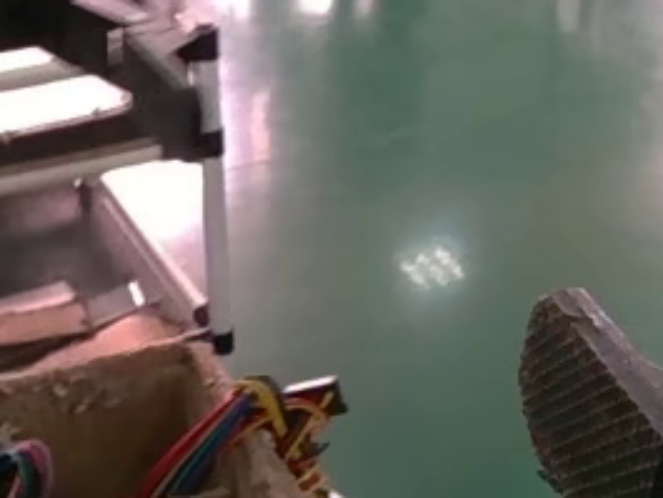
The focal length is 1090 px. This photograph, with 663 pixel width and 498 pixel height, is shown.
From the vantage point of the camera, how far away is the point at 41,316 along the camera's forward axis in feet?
4.46

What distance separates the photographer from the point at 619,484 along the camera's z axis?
12.9cm

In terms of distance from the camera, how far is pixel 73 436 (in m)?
0.48

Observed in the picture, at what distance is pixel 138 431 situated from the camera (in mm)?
487

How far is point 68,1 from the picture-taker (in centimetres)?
32.2

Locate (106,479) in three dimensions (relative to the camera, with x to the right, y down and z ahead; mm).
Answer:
(-102, 105, 485)

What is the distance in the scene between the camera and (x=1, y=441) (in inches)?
17.81

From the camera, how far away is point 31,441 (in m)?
0.47

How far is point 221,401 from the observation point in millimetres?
446

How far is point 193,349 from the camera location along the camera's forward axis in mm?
488

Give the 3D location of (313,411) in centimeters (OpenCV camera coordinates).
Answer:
(-0.9, 6.5, 44.6)
